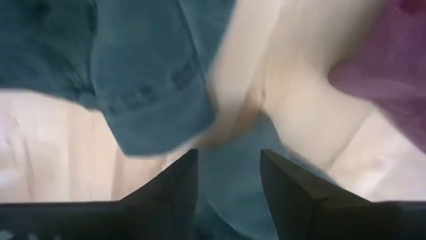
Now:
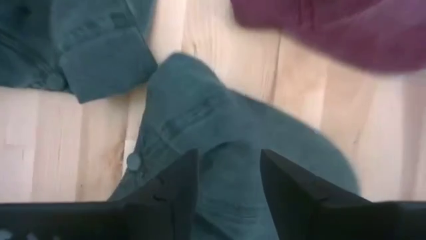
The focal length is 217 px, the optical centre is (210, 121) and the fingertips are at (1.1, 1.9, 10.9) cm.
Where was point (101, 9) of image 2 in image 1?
[162, 66]
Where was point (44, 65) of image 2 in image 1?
[73, 74]
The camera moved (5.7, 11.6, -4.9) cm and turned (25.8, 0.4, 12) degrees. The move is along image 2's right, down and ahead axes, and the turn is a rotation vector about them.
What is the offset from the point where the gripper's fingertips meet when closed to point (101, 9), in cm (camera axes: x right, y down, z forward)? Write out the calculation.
Same point in image 1: (162, 66)
Lens distortion: small
Without the rotation = (162, 66) rotated by (-25.8, -0.4, -12) degrees = (160, 176)
Disparity in y = 176 - 9 = 167 px
Pixels from centre = 176 - 121 = 55 px
Depth = (focal length * move down - pixels from centre * move ahead) / disparity = (217 * 11.6 - 55 * (-4.9)) / 167 = (2517.2 - (-269.5)) / 167 = 2786.7 / 167 = 16.7 cm
Right of the camera = (x - centre x) * depth / focal length = (101 - 210) * 16.7 / 217 = -8.4 cm
Down from the camera = (y - centre y) * depth / focal length = (9 - 121) * 16.7 / 217 = -8.6 cm
From the fingertips = (right, down, depth) - fingertips = (-8.4, -8.6, 16.7) - (1.1, 1.9, 10.9) = (-9.5, -10.5, 5.8) cm
Between the fingers? no
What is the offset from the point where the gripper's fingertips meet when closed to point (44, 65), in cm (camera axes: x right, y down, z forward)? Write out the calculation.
Same point in image 1: (73, 74)
Lens distortion: small
Without the rotation = (73, 74) rotated by (-25.8, -0.4, -12) degrees = (69, 204)
Disparity in y = 204 - 65 = 139 px
Pixels from centre = 204 - 121 = 83 px
Depth = (focal length * move down - pixels from centre * move ahead) / disparity = (217 * 11.6 - 83 * (-4.9)) / 139 = (2517.2 - (-406.7)) / 139 = 2923.9 / 139 = 21.0 cm
Right of the camera ~ -16.3 cm
Down from the camera ~ -5.5 cm
From the fingertips = (right, down, depth) - fingertips = (-16.3, -5.5, 21.0) - (1.1, 1.9, 10.9) = (-17.4, -7.4, 10.1) cm
Between the fingers? no
